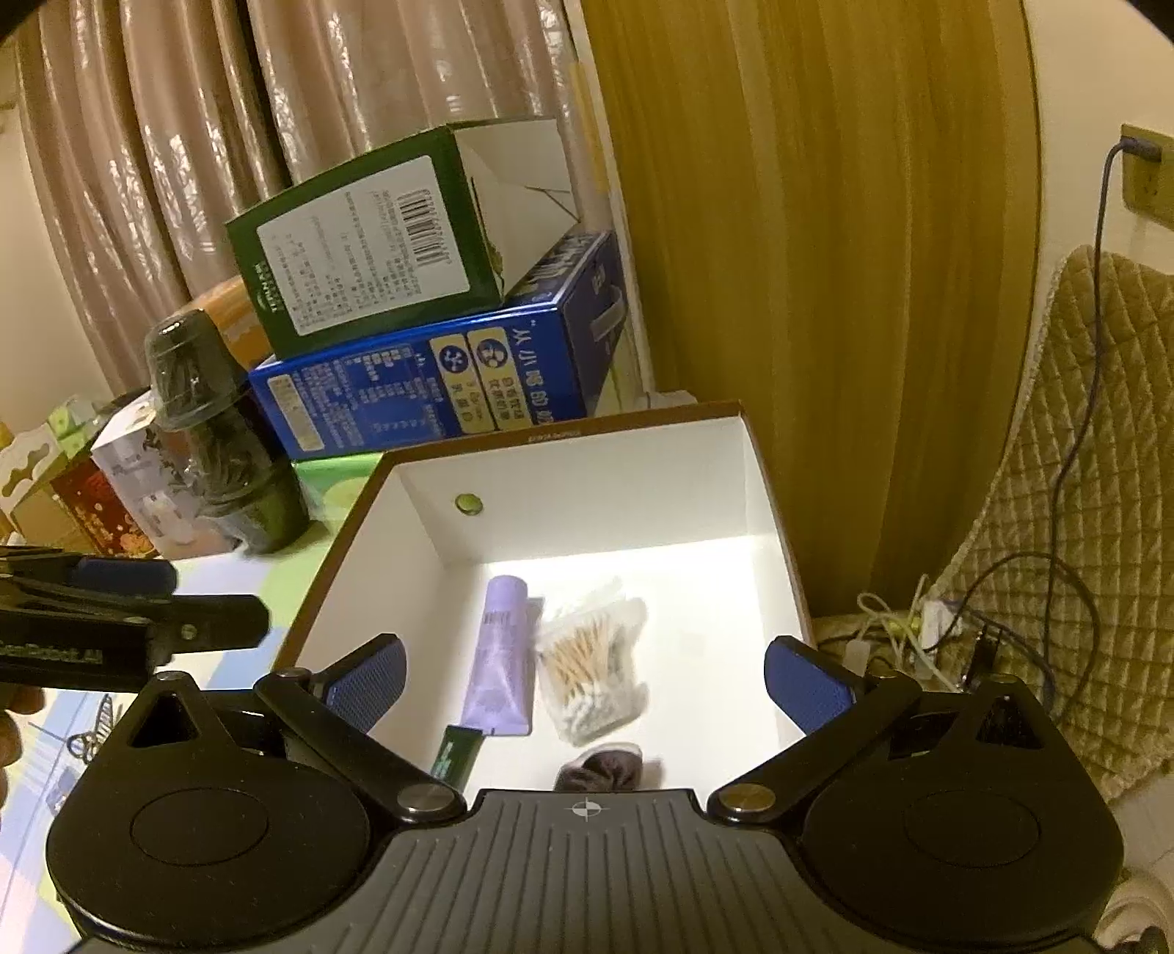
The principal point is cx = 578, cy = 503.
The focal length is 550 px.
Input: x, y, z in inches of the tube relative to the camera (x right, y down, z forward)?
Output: (-2.1, 3.8, 13.3)
